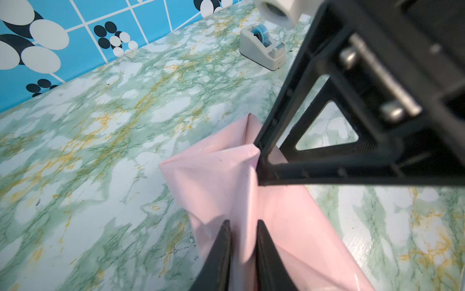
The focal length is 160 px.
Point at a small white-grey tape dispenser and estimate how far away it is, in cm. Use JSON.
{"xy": [259, 46], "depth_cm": 36.9}
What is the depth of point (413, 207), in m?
0.224
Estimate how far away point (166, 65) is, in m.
0.398
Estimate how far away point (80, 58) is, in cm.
40.1
